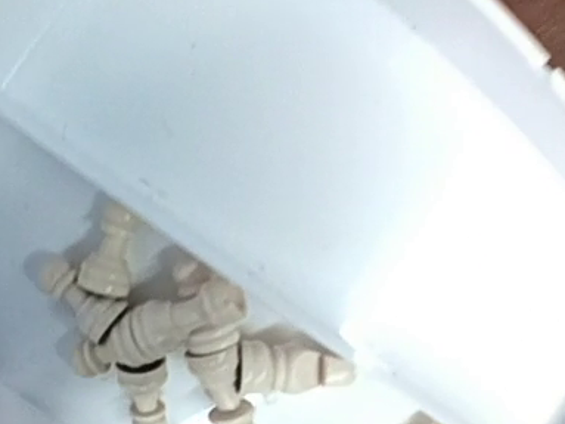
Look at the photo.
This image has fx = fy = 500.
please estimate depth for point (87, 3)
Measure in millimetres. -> about 138 millimetres
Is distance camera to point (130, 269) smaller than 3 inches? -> no
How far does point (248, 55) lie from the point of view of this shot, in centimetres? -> about 14.9 centimetres
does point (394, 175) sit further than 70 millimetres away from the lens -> yes
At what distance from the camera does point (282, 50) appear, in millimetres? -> about 151 millimetres
